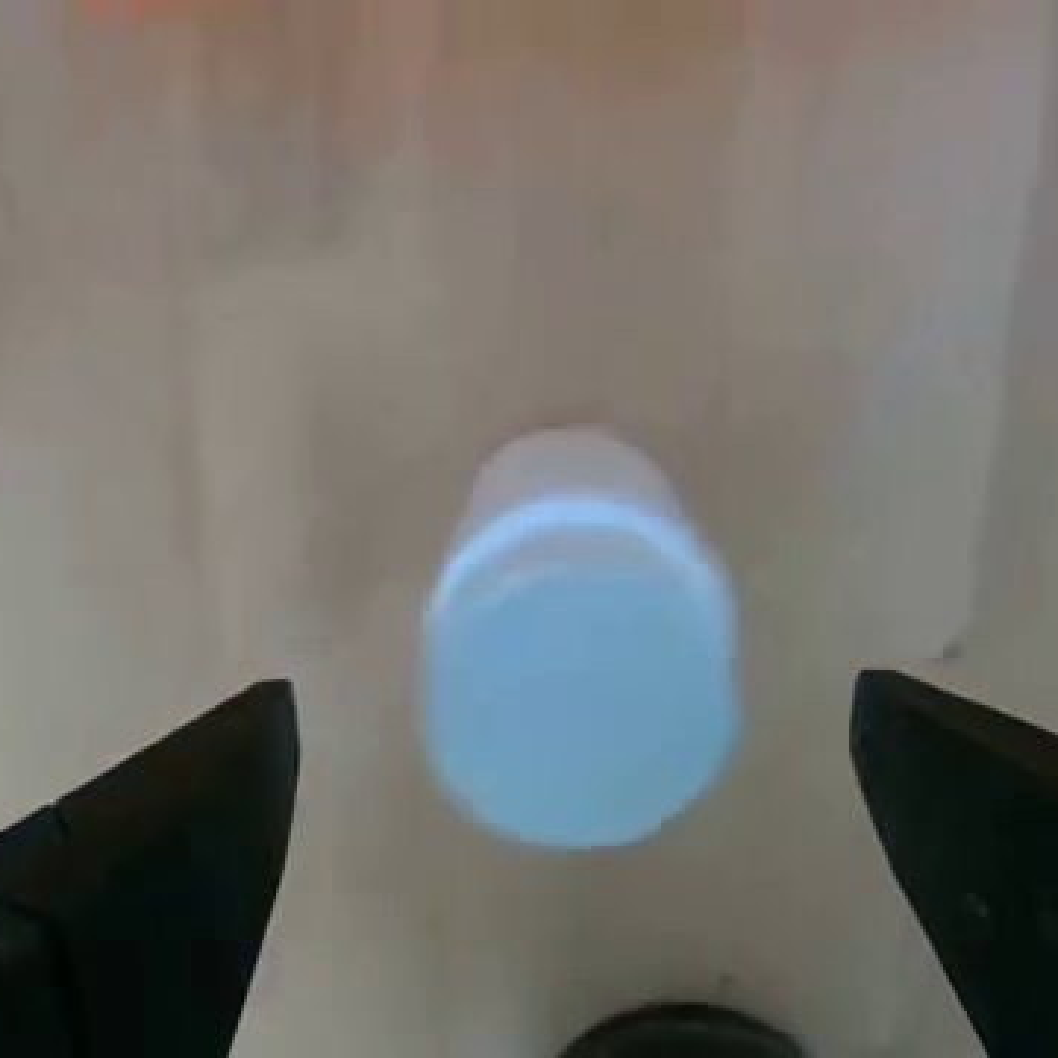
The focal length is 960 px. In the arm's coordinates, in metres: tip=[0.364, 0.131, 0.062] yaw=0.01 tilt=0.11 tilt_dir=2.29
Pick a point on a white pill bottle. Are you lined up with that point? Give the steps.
White pill bottle: at (580, 636)
Going straight down, the gripper lands at: (569, 706)
Gap right in the image: about 0.001 m
Gap up in the image: about 0.014 m
Image right, in the arm's axes = (cos(yaw), sin(yaw)) = (cos(0.01), sin(0.01)) = (1.000, 0.010)
Image up, in the arm's axes = (-sin(yaw), cos(yaw)) = (-0.010, 1.000)
Move = gap right * image right + gap up * image up = 0.001 * (1.000, 0.010) + 0.014 * (-0.010, 1.000) = (0.001, 0.014) m
Target = tip + move = (0.364, 0.131) + (0.001, 0.014) = (0.365, 0.145) m
Distance to move = sqrt(0.001^2 + 0.014^2) = 0.014 m
Lined up (within 0.02 m)? 0.014 < 0.02, so yes
